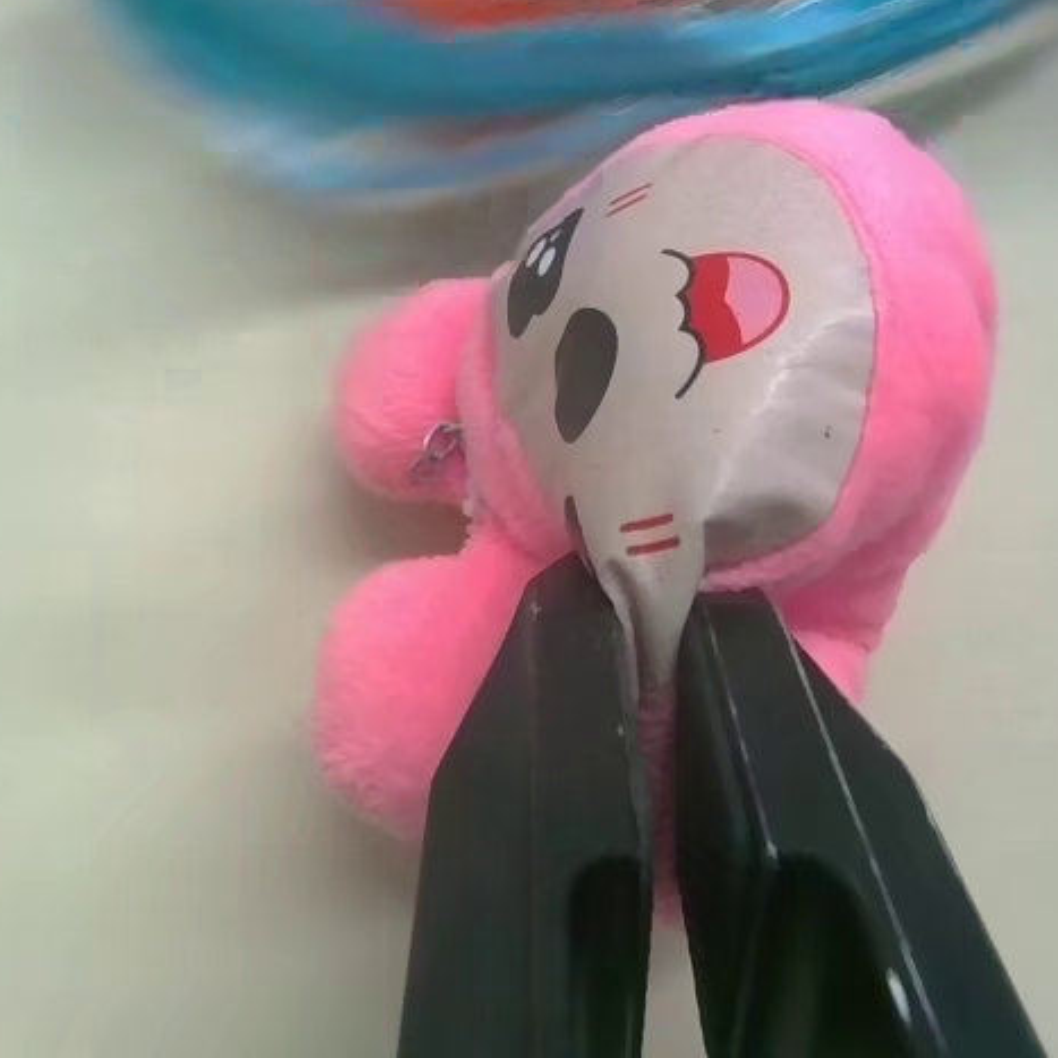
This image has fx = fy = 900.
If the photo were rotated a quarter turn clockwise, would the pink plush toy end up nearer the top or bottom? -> Bottom
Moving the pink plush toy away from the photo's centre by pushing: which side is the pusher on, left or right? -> Left
